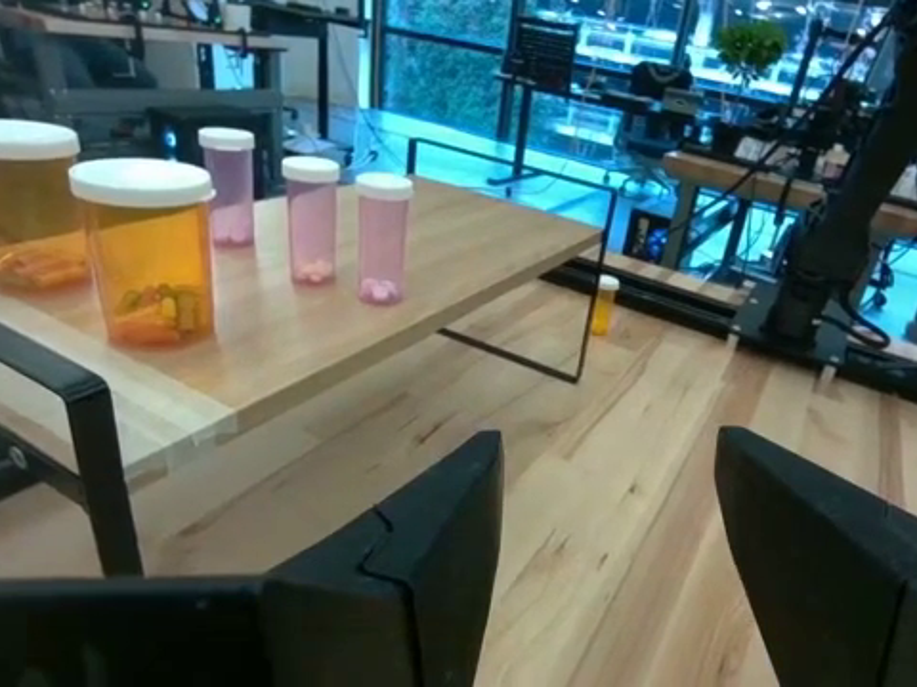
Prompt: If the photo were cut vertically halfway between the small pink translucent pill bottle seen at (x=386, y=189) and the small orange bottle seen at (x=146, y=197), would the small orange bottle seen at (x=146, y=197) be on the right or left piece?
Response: left

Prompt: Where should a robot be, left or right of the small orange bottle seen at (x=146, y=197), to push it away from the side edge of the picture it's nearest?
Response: left

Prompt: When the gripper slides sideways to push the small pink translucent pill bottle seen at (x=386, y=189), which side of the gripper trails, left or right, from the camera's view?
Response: right

